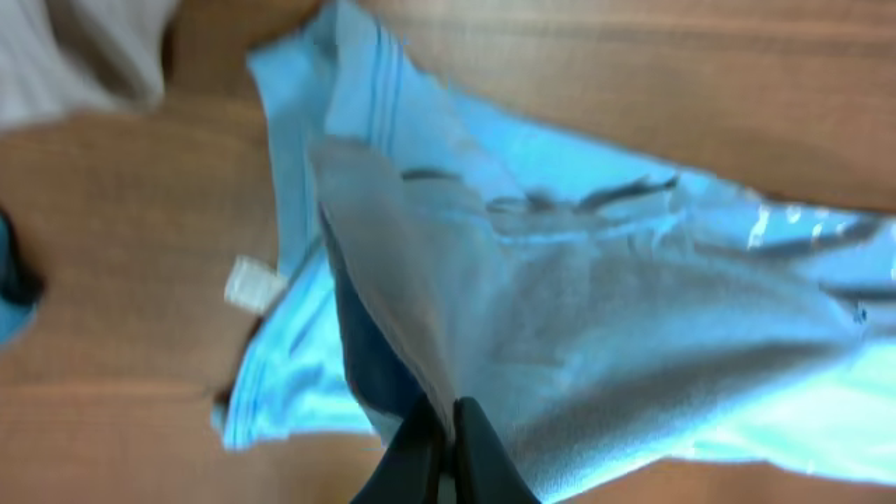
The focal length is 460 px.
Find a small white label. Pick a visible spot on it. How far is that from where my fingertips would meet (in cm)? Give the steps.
Where the fingertips would meet: at (445, 414), depth ≈ 9.5 cm
Small white label: at (256, 284), depth ≈ 23.1 cm
Forward = object depth - fingertip depth = 23.1 - 9.5 = 13.6 cm
Right of the fingertips ≈ -9.7 cm
Down from the fingertips ≈ -1.8 cm
Distance = √(forward² + right² + down²) = √(13.6² + (-9.7)² + (-1.8)²) = 16.8 cm
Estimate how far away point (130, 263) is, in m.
0.22
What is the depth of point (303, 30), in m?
0.18
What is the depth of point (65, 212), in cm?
20.0
